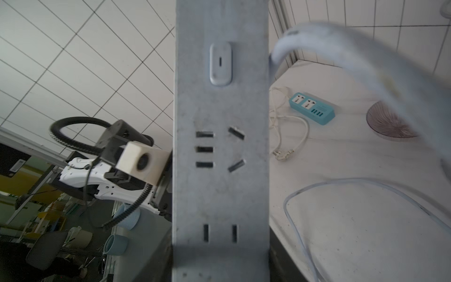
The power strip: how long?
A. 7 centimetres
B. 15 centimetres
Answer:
B. 15 centimetres
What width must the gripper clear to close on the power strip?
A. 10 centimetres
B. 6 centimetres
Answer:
B. 6 centimetres
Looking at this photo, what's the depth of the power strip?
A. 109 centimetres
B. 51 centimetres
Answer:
B. 51 centimetres
